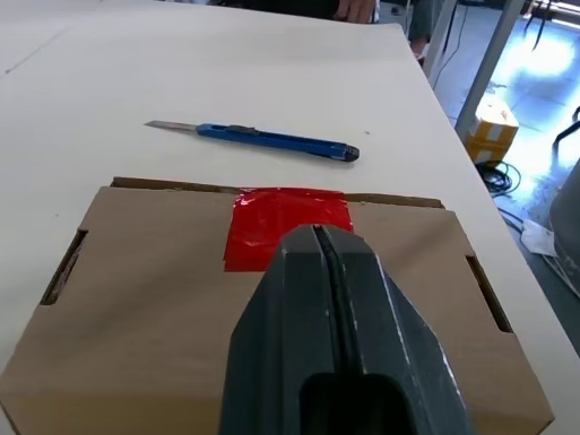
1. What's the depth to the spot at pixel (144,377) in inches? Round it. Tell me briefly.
The depth is 5 inches.
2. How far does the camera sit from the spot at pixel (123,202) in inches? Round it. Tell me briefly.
Roughly 7 inches from the viewpoint.
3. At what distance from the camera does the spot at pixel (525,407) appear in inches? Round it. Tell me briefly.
Approximately 5 inches.
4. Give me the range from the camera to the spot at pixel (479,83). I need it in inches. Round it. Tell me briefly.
44 inches.
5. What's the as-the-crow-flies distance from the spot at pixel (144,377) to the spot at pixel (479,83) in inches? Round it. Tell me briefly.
Around 47 inches.
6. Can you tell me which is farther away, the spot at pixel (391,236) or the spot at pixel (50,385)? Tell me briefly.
The farther one is the spot at pixel (391,236).
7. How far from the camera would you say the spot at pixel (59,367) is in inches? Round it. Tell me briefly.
The camera is 5 inches from the spot at pixel (59,367).
